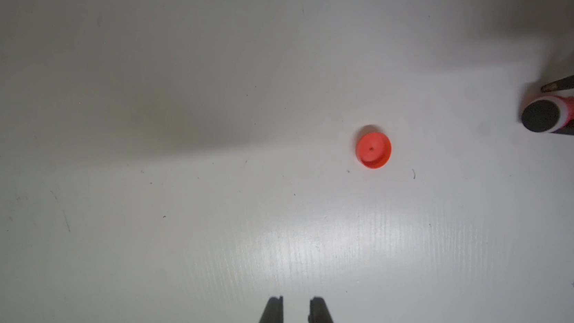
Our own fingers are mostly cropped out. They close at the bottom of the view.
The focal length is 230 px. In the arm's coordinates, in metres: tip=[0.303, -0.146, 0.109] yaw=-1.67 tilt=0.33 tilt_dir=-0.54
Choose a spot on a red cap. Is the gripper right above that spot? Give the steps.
Red cap: at (375, 146)
Spot straight below the gripper: (280, 223)
Error right in the image ~ 0.075 m
Error up in the image ~ 0.059 m
Image right, in the arm's axes = (cos(yaw), sin(yaw)) = (cos(-1.67), sin(-1.67)) = (-0.099, -0.995)
Image up, in the arm's axes = (-sin(yaw), cos(yaw)) = (0.995, -0.099)
Move = error right * image right + error up * image up = 0.075 * (-0.099, -0.995) + 0.059 * (0.995, -0.099) = (0.051, -0.080) m
Target = tip + move = (0.303, -0.146) + (0.051, -0.080) = (0.354, -0.226) m
Length of the move = sqrt(0.051**2 + (-0.080)**2) = 0.095 m
Lined up (within 0.02 m)? 0.095 >= 0.02, so no
